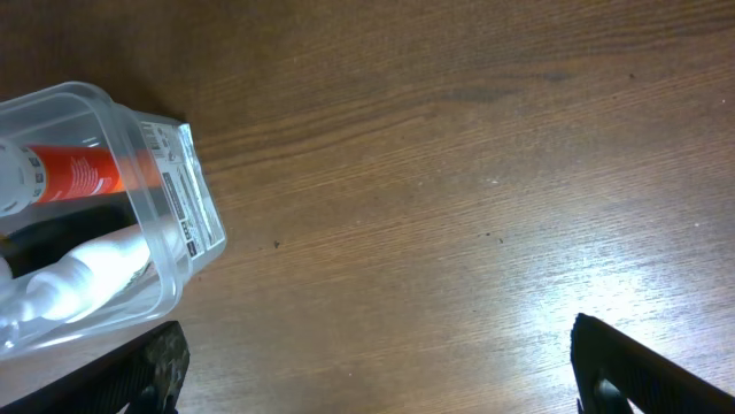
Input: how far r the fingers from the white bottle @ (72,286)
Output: 17.9 cm
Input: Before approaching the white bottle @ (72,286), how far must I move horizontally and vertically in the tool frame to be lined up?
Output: left 15.2 cm, down 4.7 cm
